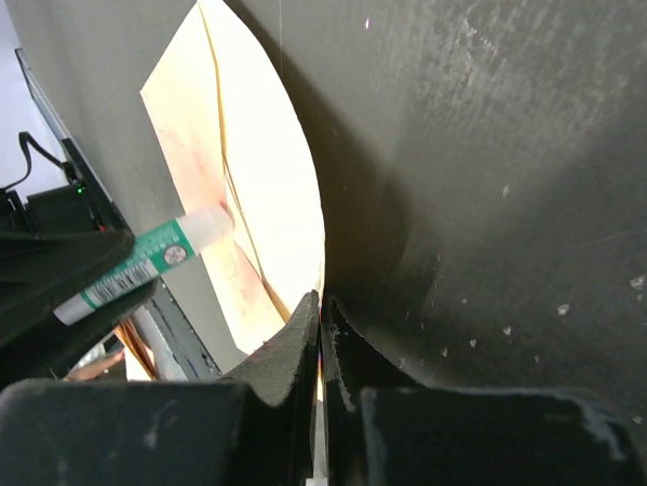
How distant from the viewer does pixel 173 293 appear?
37.5 centimetres

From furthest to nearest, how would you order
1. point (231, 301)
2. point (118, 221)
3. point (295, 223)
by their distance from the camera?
point (118, 221), point (231, 301), point (295, 223)

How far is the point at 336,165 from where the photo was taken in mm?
119

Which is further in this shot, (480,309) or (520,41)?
(480,309)

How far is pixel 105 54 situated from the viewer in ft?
0.870

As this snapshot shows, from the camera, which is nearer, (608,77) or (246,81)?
(608,77)

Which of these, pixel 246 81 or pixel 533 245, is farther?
pixel 246 81

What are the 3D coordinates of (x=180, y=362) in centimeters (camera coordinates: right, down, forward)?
(-14.8, 12.4, 44.2)

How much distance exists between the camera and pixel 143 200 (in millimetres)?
333

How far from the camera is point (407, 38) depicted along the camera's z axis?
85 mm

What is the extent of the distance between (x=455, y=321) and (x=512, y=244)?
0.029 metres

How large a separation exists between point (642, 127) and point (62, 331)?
203mm

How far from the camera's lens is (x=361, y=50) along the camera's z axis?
96 millimetres

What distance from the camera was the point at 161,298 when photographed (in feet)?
1.360

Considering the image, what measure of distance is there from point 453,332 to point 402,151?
4.7 centimetres

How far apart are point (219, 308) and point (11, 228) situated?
299 millimetres

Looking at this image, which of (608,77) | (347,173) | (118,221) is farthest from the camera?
(118,221)

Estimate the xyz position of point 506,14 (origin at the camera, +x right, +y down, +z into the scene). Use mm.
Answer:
(30, -37, 68)

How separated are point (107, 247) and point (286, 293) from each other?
7.4 cm

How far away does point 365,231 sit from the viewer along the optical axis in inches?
4.71

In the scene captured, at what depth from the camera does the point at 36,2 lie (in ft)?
1.248

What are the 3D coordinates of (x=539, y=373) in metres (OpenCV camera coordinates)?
(0.046, 0.028, 0.089)

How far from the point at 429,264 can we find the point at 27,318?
14.5 cm
